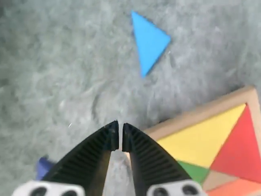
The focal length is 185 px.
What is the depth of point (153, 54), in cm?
14.3
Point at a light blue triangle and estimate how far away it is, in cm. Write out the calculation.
Location: (149, 40)
Edge pixels: (137, 44), (170, 38)
Span in pixels = √((170 - 137)² + (44 - 38)²) = 34 px
Real span ≈ 2.5 cm
Distance from the camera = focal length × real span / span in pixels = 185 × 2.5 / 34 = 13.6 cm
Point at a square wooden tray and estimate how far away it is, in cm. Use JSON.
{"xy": [184, 116], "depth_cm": 16.1}
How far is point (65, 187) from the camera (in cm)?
7.2
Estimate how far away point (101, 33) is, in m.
0.140
